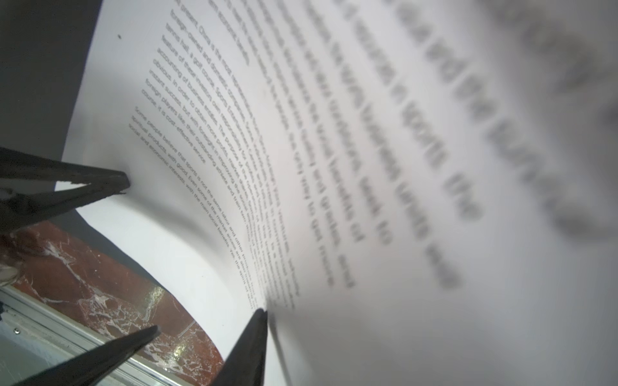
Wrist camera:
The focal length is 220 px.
(1) Distance from point (258, 55) to point (64, 301) in centimetres? Leave out the unit.
Solution: 35.4
(2) How far is point (89, 249) from where the picture was taken in centimetres? Leave out the unit.
Solution: 20.3
(3) Which one is closer up, point (68, 315) or point (238, 13)?
Solution: point (238, 13)
(4) Work out whether point (258, 55) or point (64, 301) is the more distant one.
Solution: point (64, 301)
(5) How far into the scene is point (197, 150), counting from the camera in centimetres? Leave out the unit.
Solution: 12.5
